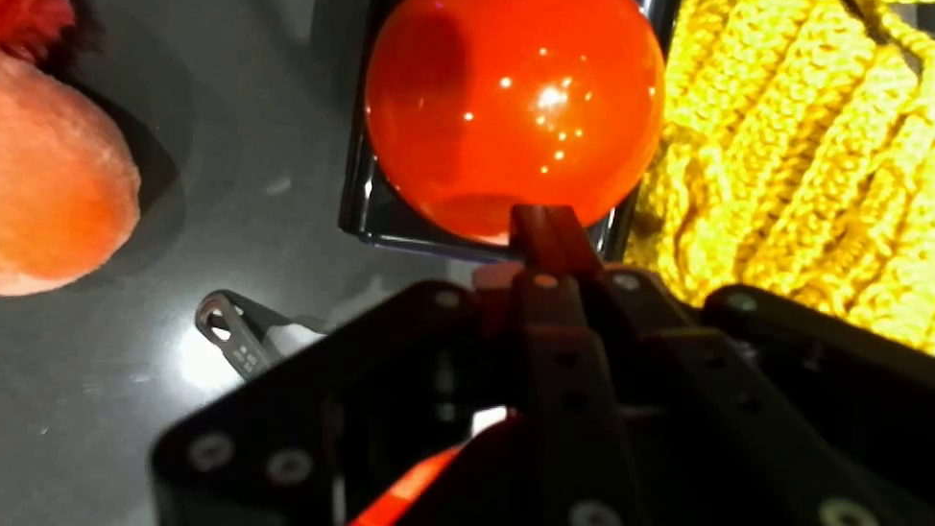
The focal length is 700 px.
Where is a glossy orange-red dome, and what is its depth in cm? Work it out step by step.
Position in the image: (516, 78)
Endpoints: (366, 123), (661, 61)
Apparent size = sqrt((661 - 366)^2 + (123 - 61)^2) = 301 px
Physical size: about 8.3 cm
Distance = focal length * physical size / apparent size = 700 * 8.3 / 301 = 19.3 cm
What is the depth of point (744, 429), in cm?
8.4
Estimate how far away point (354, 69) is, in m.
0.298
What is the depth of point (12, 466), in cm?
33.8
